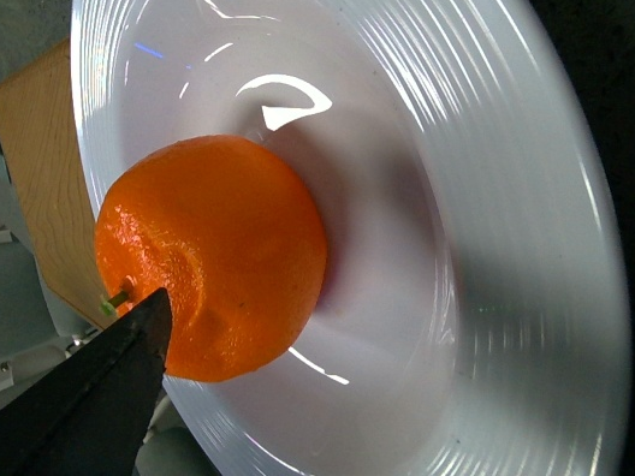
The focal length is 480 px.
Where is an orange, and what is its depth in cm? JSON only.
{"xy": [211, 220], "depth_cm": 12.1}
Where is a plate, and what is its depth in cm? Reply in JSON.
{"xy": [357, 36], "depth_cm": 8.9}
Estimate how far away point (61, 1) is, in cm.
28.7
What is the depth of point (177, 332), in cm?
12.5
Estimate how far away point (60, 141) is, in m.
0.315
